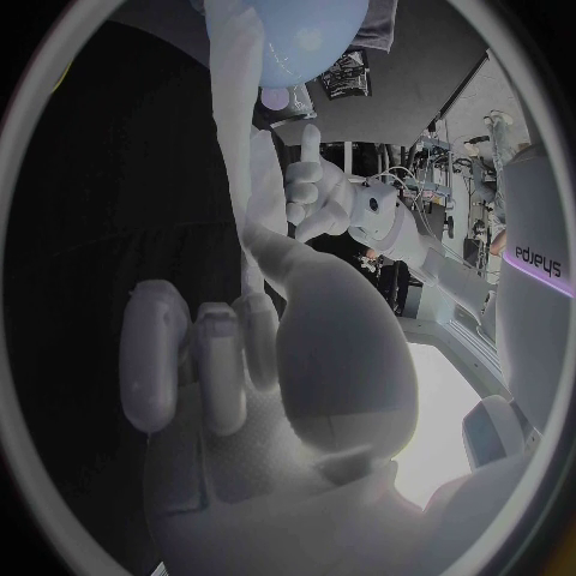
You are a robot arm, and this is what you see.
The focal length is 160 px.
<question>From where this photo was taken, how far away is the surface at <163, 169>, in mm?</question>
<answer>427mm.</answer>
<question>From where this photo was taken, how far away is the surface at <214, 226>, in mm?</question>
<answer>719mm.</answer>
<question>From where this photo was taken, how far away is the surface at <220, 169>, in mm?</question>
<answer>693mm.</answer>
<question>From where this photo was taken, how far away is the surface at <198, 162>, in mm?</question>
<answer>565mm.</answer>
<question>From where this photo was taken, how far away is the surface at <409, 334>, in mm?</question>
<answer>2155mm.</answer>
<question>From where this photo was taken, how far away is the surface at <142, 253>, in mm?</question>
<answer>412mm.</answer>
